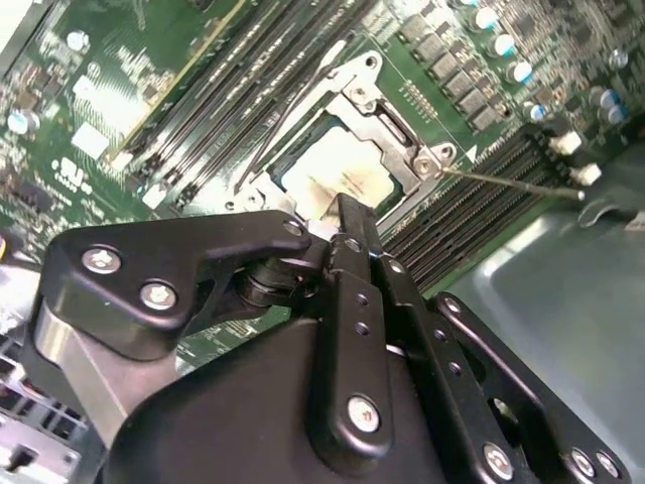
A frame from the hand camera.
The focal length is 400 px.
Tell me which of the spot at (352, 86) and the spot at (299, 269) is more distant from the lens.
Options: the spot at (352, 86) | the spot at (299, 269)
the spot at (352, 86)
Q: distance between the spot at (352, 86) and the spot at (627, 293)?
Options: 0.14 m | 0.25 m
0.14 m
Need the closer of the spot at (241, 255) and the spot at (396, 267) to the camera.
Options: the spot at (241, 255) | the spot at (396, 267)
the spot at (241, 255)
